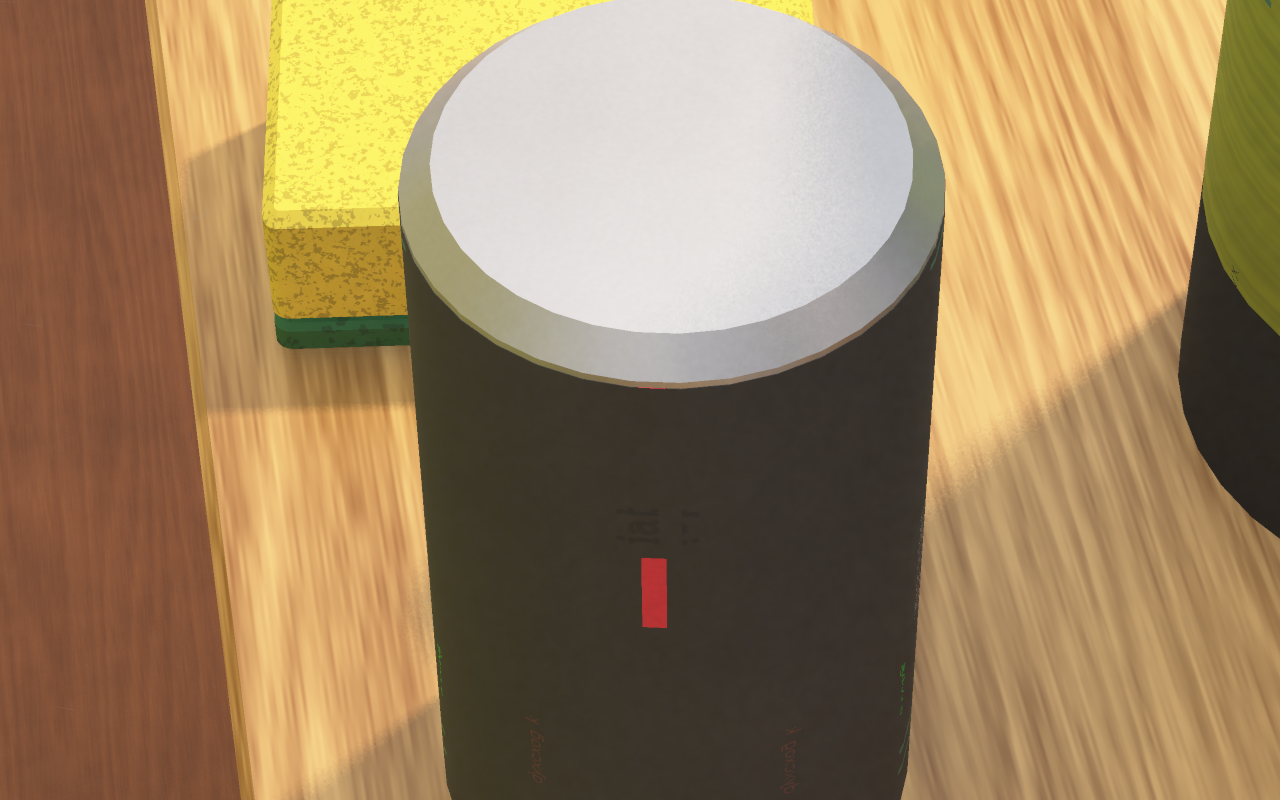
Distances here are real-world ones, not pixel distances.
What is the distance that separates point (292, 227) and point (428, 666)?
0.237 ft

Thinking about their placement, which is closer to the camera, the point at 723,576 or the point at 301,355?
the point at 723,576

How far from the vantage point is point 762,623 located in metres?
0.475

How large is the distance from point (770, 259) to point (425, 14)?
179 millimetres

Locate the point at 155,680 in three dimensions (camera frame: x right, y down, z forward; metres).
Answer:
(-0.195, 0.113, 1.538)

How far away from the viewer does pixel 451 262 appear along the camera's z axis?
44.9cm

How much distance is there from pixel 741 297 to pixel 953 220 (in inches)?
7.27

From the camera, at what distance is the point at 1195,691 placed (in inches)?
21.94

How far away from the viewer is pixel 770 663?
482 millimetres

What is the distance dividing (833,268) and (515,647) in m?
0.073

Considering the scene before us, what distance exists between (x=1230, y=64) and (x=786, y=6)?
9.5cm

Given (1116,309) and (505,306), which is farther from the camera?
(1116,309)

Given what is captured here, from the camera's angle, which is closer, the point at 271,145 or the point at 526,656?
the point at 526,656

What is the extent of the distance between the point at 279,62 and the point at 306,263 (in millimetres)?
37

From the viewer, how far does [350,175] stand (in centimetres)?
58.8

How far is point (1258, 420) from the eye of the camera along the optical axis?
565 millimetres

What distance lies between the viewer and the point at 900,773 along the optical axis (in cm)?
53.2

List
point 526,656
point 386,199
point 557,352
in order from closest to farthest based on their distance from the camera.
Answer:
point 557,352
point 526,656
point 386,199

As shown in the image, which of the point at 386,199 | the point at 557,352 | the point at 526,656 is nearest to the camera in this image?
the point at 557,352

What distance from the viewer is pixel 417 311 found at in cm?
46.1

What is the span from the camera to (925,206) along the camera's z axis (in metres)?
0.455

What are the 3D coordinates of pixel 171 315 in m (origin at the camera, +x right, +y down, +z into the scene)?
(-0.205, -0.037, 1.674)

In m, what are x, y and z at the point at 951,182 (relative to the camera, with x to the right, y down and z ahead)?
(0.051, -0.036, 0.628)
